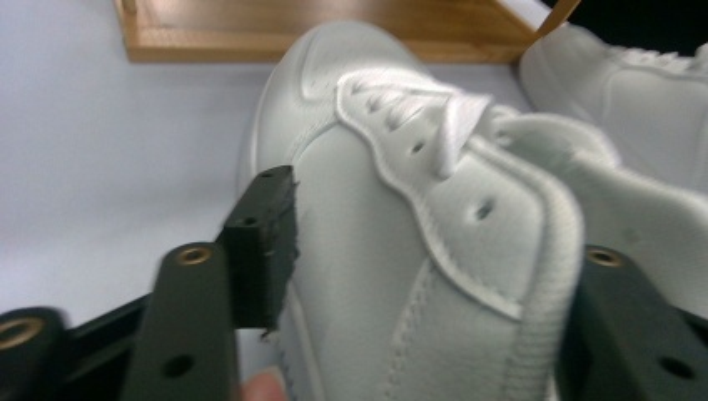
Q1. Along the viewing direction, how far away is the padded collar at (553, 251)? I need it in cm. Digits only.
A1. 7.5

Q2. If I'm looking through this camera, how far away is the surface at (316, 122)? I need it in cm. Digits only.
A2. 14.0

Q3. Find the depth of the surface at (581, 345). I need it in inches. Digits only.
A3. 2.5

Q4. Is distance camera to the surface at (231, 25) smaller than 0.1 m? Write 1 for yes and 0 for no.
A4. 0

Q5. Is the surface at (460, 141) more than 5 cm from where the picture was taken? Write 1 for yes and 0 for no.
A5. 1

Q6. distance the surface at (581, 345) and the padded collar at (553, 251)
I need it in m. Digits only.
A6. 0.019

